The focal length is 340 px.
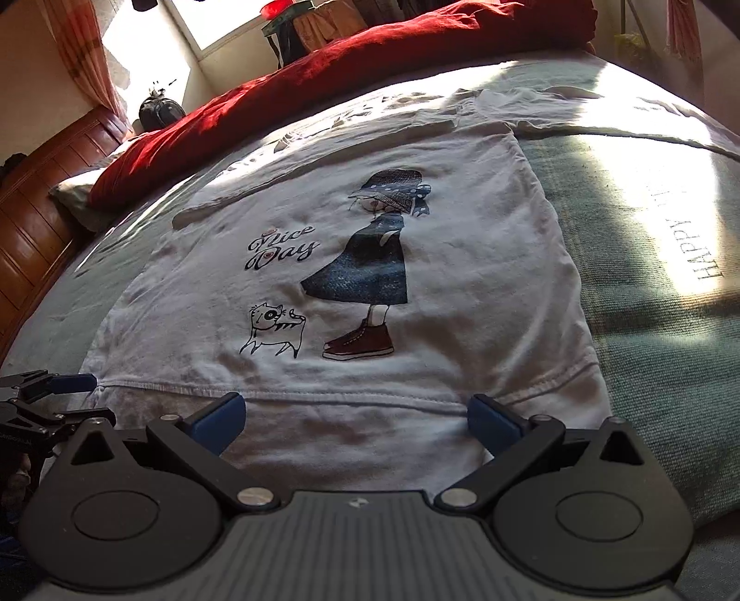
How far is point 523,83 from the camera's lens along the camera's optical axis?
37.5cm

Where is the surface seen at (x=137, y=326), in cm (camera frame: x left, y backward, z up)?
(22.6, -30.2, -0.8)

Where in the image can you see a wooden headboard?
[32,231]

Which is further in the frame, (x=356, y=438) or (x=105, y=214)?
(x=105, y=214)

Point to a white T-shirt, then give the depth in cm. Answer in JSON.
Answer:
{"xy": [370, 286], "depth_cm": 20.3}

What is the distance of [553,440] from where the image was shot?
0.237 ft

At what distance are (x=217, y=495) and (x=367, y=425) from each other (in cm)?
10.0

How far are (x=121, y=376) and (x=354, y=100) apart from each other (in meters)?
0.633

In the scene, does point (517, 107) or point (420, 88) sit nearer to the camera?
point (517, 107)

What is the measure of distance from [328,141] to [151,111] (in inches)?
76.93

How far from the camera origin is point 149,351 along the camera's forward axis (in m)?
0.259

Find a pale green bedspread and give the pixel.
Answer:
[656,351]

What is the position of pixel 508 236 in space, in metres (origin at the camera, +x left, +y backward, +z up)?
(-0.091, -0.189, 0.049)

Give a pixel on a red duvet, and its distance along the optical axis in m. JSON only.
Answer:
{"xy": [351, 69], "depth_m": 0.638}

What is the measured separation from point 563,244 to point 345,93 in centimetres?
71.9

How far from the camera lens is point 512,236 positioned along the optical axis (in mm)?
188

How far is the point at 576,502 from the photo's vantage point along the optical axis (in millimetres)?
49

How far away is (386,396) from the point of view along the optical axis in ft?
0.513

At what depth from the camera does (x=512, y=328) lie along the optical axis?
15.3cm

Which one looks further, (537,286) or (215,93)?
(215,93)

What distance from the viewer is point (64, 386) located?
0.826ft
